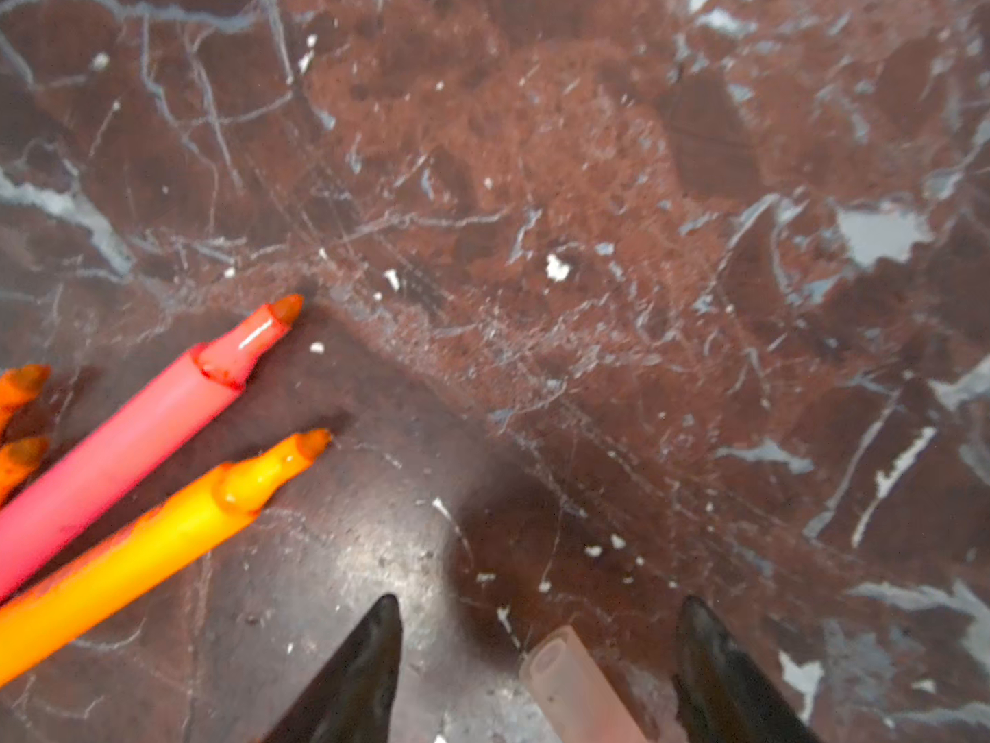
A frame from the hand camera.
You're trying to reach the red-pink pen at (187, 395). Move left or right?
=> Left
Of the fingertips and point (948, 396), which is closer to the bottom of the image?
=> The fingertips
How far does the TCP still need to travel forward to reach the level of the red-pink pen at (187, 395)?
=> 0.032 meters
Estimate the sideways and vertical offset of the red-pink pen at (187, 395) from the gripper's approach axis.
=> 0.080 meters to the left, then 0.030 meters up
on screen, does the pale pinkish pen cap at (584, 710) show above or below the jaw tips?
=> Below
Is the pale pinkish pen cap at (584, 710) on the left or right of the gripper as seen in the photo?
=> Right
